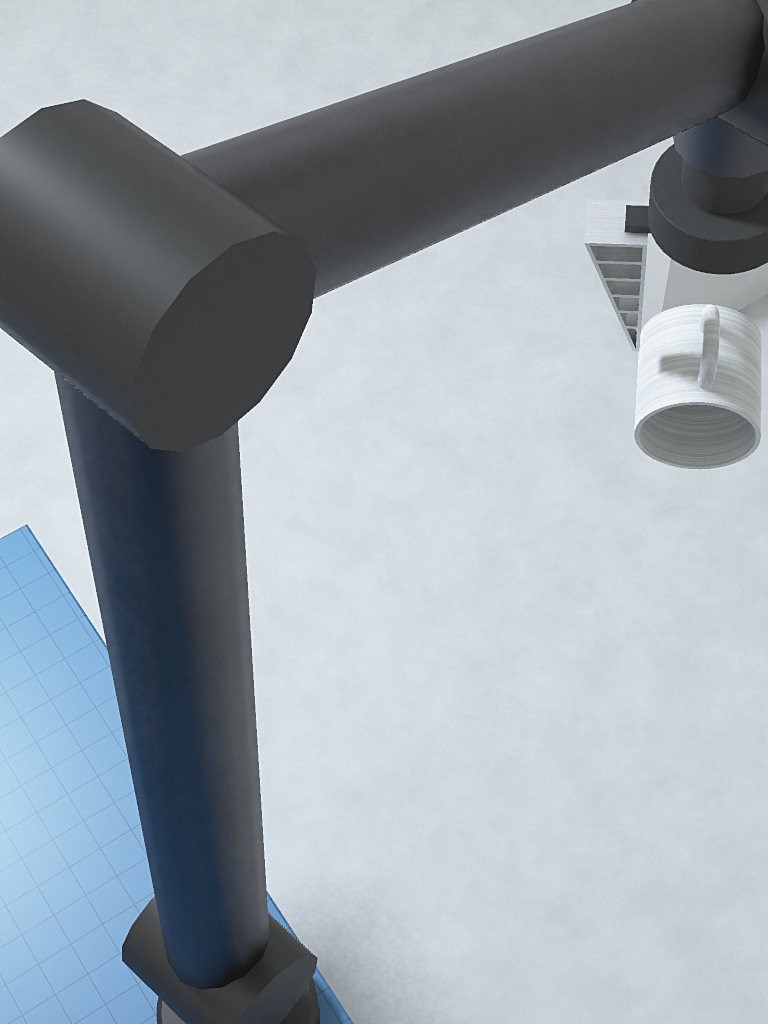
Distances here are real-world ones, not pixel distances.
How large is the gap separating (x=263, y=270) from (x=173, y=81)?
2.105 m

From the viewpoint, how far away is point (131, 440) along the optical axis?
1.862 ft

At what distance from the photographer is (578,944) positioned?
1781 mm

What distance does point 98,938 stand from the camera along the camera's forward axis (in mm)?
1165

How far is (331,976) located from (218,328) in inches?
53.80

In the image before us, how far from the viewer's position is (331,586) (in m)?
2.033

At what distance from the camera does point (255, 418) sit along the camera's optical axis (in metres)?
2.175

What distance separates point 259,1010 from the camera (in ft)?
3.240

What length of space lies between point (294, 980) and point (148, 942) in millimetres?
92

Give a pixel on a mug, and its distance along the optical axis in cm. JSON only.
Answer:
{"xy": [699, 373], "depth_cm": 102.9}

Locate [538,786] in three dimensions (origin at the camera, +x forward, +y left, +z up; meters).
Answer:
(1.881, -0.175, -0.311)

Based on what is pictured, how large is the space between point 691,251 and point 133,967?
0.539 metres

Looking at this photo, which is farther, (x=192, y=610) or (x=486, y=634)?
(x=486, y=634)

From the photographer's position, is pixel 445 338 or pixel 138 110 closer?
pixel 445 338

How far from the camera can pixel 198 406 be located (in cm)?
53.9

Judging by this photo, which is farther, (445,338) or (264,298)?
(445,338)

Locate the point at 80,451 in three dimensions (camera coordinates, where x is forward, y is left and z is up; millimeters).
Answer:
(588, 107, 21)

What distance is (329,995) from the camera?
3.733ft
